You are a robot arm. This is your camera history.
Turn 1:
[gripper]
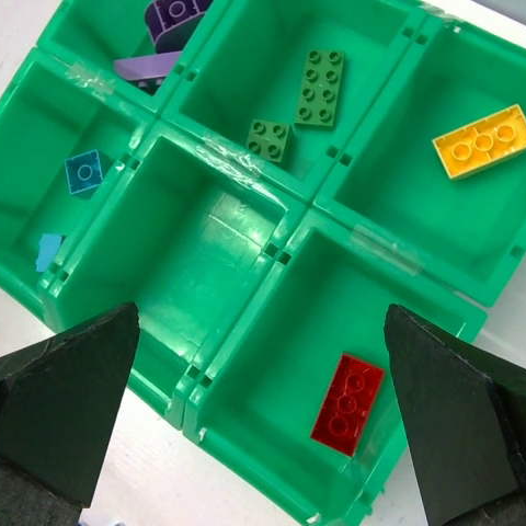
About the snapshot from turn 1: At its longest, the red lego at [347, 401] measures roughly 63 millimetres.
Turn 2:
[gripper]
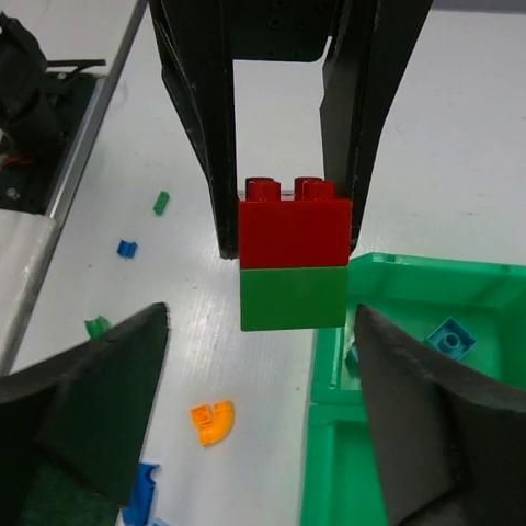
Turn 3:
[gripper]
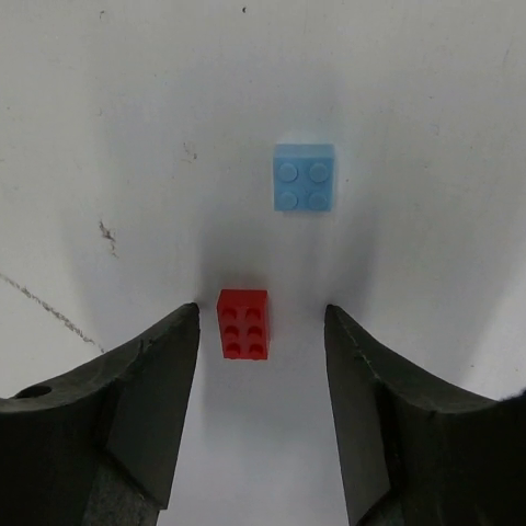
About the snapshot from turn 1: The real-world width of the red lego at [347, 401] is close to 32 millimetres.
